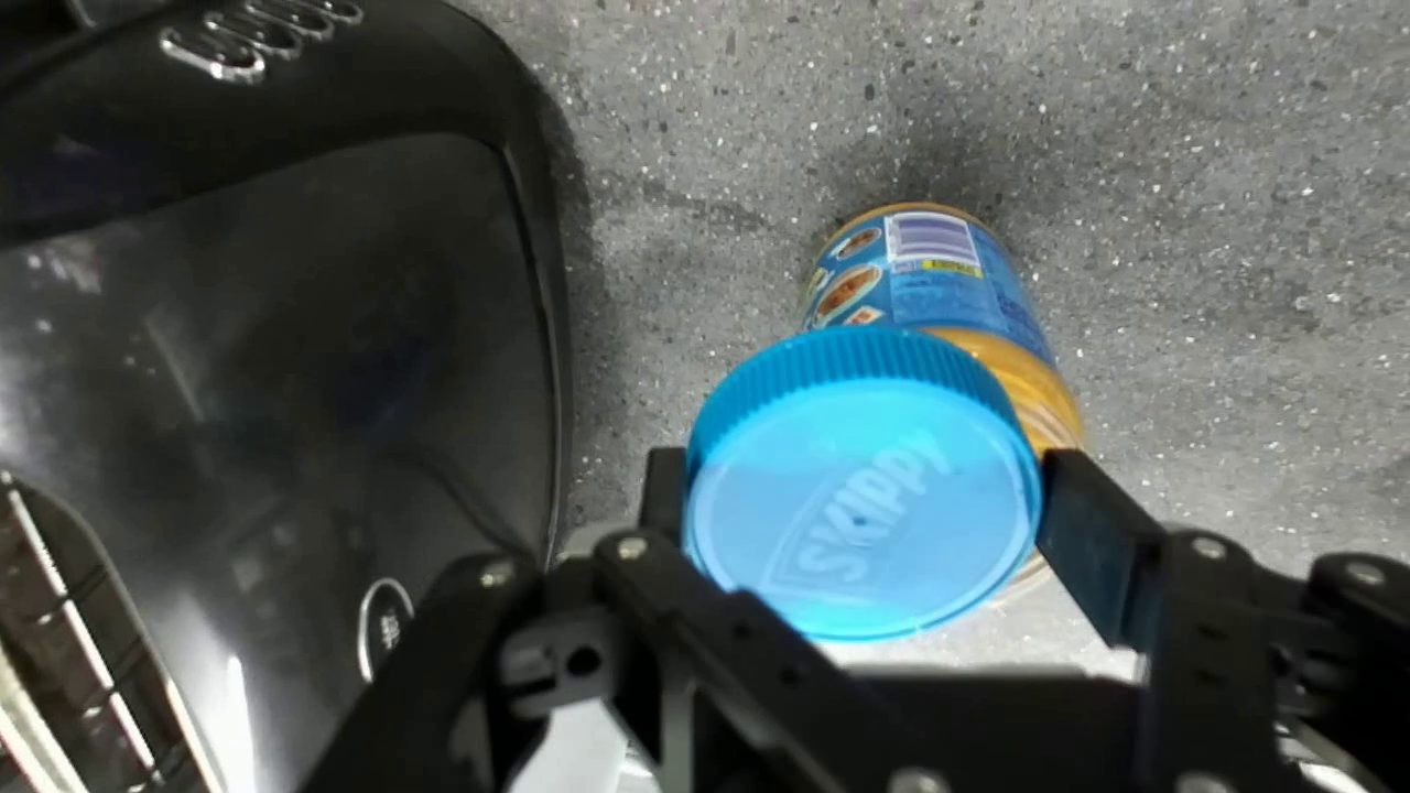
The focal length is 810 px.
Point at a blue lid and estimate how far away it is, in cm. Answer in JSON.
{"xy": [864, 508], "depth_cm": 15.7}
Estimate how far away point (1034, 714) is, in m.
0.090
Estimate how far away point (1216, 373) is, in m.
0.295
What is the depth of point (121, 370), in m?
0.143
